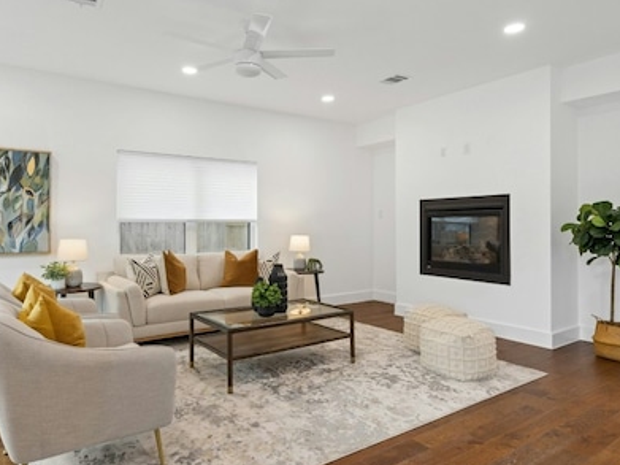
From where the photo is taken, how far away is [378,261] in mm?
7566

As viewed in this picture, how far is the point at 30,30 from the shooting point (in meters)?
3.58

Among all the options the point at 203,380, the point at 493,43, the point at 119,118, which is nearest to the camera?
the point at 203,380

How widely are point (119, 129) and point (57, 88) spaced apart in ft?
2.48

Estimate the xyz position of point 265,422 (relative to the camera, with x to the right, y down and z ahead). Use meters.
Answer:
(-0.29, 1.20, 2.82)

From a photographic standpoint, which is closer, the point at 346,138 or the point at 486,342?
the point at 486,342

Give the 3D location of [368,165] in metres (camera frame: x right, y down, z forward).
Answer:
(0.96, -1.13, 7.61)

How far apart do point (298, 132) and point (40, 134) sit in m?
3.50

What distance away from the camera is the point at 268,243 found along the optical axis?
6383 mm

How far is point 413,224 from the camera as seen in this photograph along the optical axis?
620 centimetres

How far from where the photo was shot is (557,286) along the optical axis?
485 centimetres

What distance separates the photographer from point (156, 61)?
4303mm

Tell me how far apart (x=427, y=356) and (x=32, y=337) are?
308 centimetres

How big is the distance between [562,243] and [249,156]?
3900mm

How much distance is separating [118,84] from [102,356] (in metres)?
4.02

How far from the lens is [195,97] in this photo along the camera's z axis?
18.4ft

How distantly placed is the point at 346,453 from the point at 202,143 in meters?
4.33

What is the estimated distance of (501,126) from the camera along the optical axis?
521 cm

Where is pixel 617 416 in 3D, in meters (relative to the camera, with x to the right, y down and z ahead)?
(2.00, 1.20, 3.10)

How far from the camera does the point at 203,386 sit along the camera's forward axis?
11.1ft

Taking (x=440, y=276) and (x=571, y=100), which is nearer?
(x=571, y=100)

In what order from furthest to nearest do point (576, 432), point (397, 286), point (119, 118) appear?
point (397, 286)
point (119, 118)
point (576, 432)

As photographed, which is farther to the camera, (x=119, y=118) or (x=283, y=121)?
(x=283, y=121)
